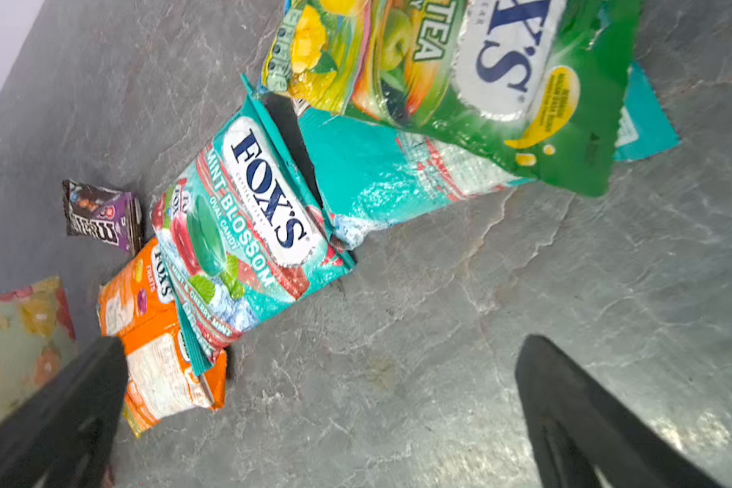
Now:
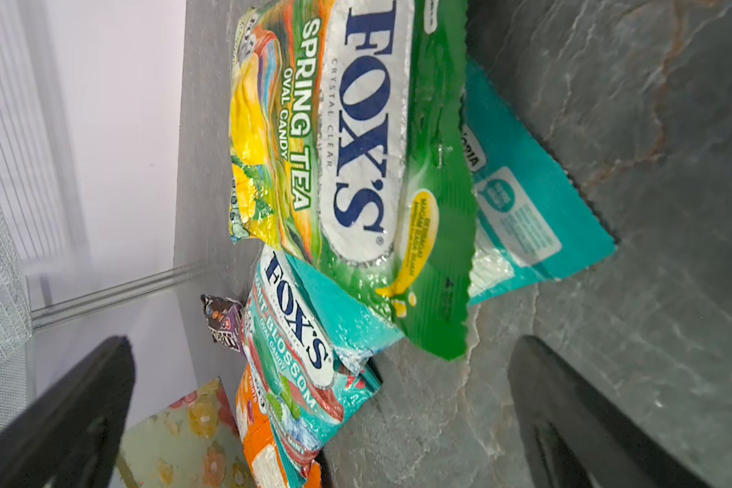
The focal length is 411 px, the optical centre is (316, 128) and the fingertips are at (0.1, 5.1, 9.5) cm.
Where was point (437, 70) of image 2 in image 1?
out of view
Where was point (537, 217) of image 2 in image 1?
[625, 113]
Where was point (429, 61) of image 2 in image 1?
out of view
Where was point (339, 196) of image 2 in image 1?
[486, 53]
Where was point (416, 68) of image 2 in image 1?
out of view
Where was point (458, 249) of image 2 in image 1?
[606, 113]
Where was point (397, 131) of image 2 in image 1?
[557, 9]
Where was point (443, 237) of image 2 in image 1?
[588, 104]
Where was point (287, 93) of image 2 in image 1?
out of view
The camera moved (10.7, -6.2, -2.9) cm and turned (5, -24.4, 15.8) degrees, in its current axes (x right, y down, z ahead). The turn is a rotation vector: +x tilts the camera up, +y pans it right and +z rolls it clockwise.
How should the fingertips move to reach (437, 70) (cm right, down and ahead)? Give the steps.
Same point in image 1: out of view, so can't triangulate
Depth by eye: about 13.1 cm
Right of the camera: about 3.8 cm
Down from the camera: about -1.7 cm
From the fingertips = (right, down, depth) - fingertips = (3.8, -1.7, 13.1) - (0.1, 5.1, 9.5) = (3.7, -6.8, 3.6) cm
Between the fingers? no
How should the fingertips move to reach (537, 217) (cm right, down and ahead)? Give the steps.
Same point in image 1: (625, 113)
Lens distortion: small
With the camera's turn undone = (625, 113) rotated by (-5, 24.4, -15.8) degrees = (1029, -20)
Disparity in x = 1029 - 537 = 492 px
Pixels from centre = 1029 - 316 = 713 px
Depth = (focal length * move right - pixels from centre * move ahead) / disparity = (411 * 10.7 - 713 * (-2.9)) / 492 = (4397.7 - (-2067.7)) / 492 = 6465.4 / 492 = 13.1 cm
Right of the camera: about 7.0 cm
Down from the camera: about 2.7 cm
From the fingertips = (right, down, depth) - fingertips = (7.0, 2.7, 13.1) - (0.1, 5.1, 9.5) = (6.9, -2.4, 3.6) cm
Between the fingers? no
